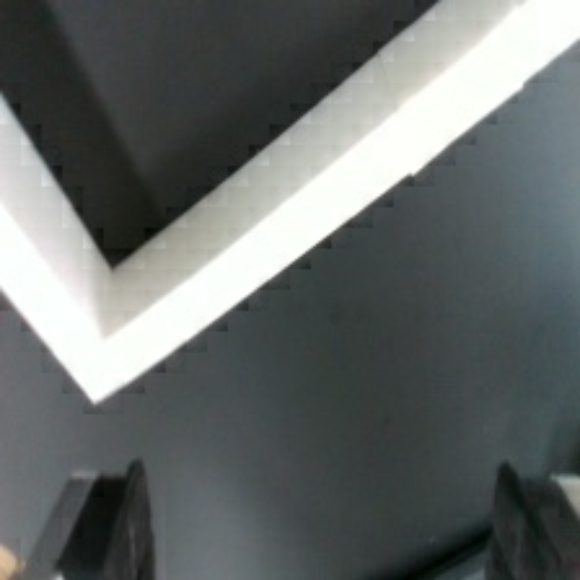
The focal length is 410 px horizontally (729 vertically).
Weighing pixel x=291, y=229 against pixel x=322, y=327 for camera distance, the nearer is pixel x=291, y=229.
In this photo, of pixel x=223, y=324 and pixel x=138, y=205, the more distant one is pixel x=223, y=324.
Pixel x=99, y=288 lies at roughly 20.4cm from the camera.
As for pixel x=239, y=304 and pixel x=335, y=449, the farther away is pixel x=335, y=449.
